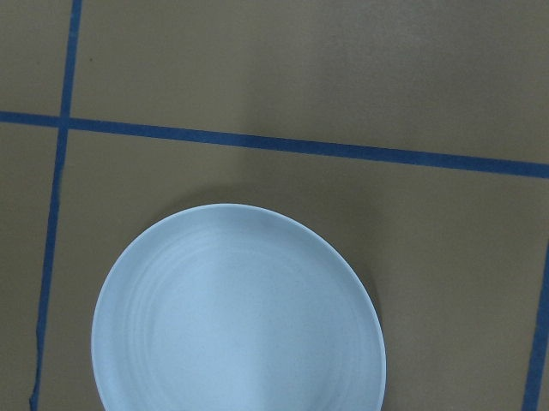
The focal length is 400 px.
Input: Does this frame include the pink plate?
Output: No
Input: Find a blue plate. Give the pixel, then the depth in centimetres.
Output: [241, 316], 32.0 centimetres
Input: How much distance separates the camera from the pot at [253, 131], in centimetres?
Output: No pot in this image
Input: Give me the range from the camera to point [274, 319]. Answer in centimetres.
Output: 31.5 centimetres
